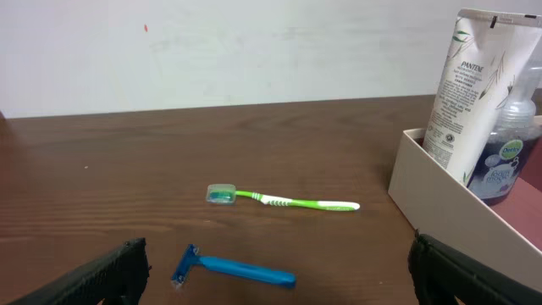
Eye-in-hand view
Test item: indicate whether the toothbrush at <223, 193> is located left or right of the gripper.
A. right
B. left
B.

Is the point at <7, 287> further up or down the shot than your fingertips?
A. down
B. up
A.

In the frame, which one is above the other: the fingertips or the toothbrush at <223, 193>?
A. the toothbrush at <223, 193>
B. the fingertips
A.

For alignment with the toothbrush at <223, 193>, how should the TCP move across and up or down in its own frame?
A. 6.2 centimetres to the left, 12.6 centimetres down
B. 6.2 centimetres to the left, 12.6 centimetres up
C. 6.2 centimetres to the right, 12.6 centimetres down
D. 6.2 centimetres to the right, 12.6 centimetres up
A.

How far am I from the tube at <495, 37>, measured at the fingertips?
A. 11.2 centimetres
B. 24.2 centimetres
B.

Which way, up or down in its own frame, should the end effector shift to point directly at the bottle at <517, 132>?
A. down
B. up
A.

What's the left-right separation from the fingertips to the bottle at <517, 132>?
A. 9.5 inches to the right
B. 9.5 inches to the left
A.

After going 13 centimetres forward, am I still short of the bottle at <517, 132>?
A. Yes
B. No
A.

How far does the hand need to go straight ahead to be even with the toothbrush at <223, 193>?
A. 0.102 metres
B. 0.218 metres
B.

